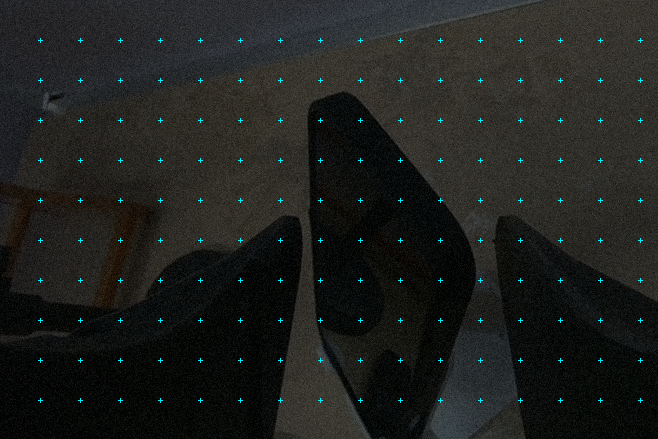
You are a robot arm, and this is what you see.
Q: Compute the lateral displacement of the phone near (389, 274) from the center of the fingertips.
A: 0.1 in to the left, approximately.
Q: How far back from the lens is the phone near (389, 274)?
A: The phone near (389, 274) sits about 5.7 in away.
